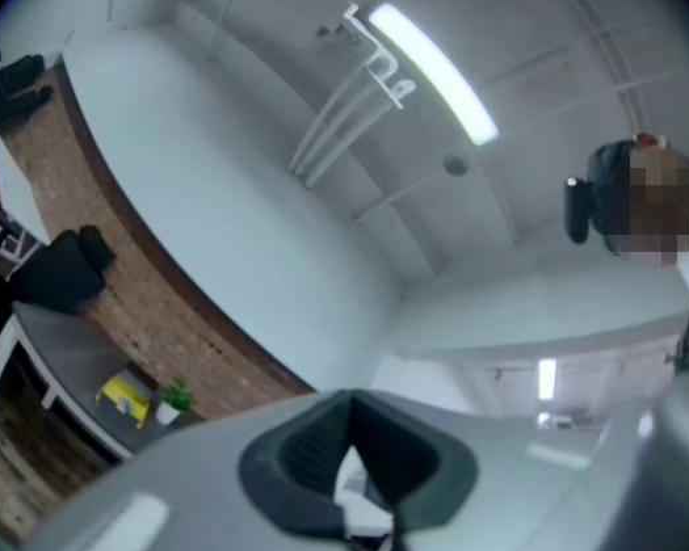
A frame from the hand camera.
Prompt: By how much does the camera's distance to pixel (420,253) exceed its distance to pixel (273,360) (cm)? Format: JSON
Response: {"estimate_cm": 70}

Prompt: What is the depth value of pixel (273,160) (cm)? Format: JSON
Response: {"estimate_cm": 169}

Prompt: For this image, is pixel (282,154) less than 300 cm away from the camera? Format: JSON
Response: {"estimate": true}

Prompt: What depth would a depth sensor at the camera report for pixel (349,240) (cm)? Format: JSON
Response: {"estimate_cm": 202}

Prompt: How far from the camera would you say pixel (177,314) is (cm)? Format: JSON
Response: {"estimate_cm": 106}

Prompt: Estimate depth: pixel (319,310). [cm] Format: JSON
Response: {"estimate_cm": 159}

